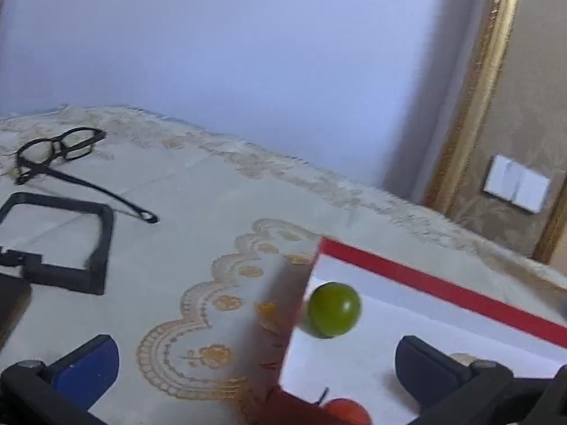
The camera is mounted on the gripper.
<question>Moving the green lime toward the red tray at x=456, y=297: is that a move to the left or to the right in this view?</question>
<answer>Right.</answer>
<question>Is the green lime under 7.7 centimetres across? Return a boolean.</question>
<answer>True</answer>
